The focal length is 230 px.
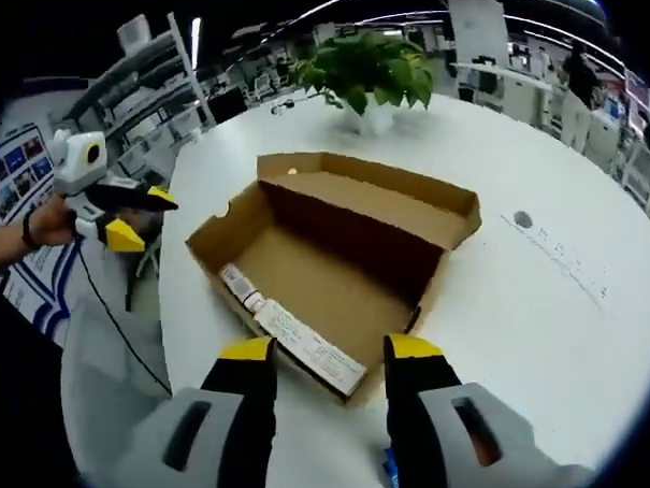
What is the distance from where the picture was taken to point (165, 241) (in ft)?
1.52

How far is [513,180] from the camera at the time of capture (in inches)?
13.09

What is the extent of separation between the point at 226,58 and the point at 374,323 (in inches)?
256.67

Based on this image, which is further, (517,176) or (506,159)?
(506,159)

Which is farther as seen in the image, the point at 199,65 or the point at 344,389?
the point at 199,65

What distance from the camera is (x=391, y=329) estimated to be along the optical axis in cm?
22.9

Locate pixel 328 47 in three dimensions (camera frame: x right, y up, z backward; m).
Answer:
(0.004, 0.443, -0.369)

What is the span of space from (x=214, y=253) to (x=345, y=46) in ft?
1.62

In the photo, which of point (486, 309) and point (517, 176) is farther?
point (517, 176)

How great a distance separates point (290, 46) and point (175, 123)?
4862mm

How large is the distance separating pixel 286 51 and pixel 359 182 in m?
6.40

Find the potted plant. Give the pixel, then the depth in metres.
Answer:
[369,73], 0.401 metres

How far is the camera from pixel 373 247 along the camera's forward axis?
25.0 centimetres

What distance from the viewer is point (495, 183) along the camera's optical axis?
13.30 inches

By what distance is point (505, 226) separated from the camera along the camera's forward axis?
0.27 meters

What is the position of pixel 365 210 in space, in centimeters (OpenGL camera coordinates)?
(4.5, 3.8, -24.8)

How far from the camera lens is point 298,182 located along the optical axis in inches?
13.26

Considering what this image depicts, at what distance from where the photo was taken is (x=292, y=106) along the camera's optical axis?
1.02 metres
